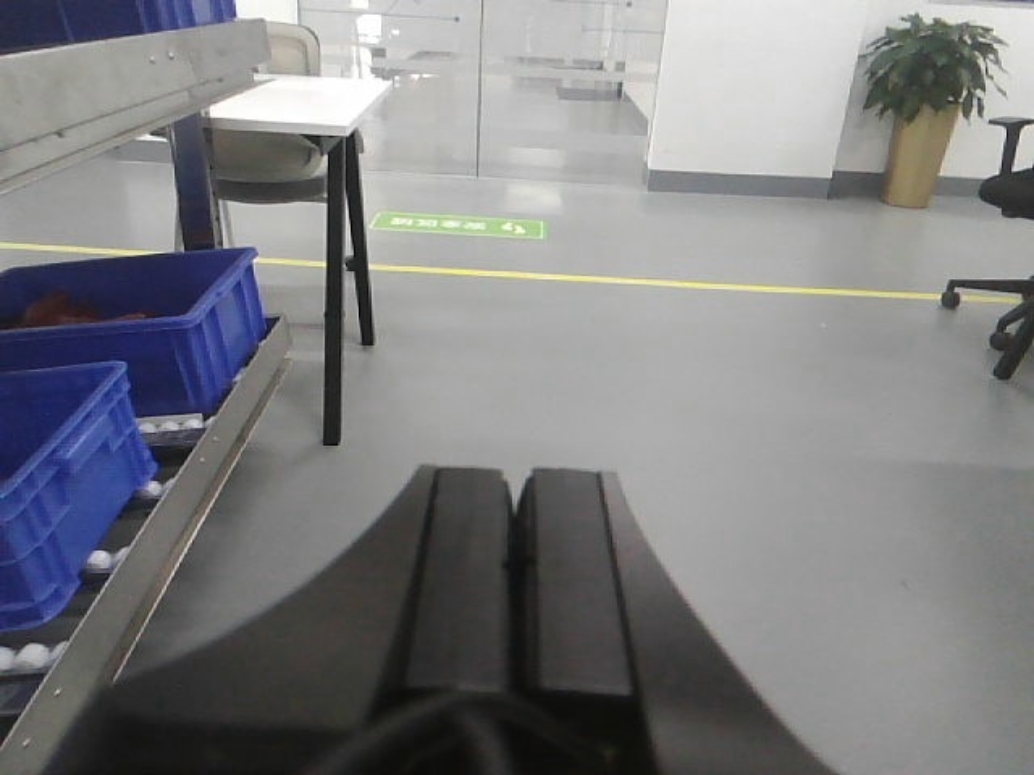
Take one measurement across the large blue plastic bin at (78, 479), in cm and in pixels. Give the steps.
Physical span ≈ 26.9 cm
Edge pixels: (78, 365), (78, 585)
Span in the image = 585 − 365 = 220 px
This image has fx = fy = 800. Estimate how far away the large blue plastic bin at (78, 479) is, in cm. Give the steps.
Depth = focal length × physical span ÷ span in the image = 800 × 26.9 ÷ 220 = 97.8 cm
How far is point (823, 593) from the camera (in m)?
1.50
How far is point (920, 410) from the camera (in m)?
2.19
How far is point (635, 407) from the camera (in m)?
2.13
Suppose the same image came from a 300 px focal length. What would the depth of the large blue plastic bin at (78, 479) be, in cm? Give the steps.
Depth = focal length × physical span ÷ span in the image = 300 × 26.9 ÷ 220 = 36.7 cm
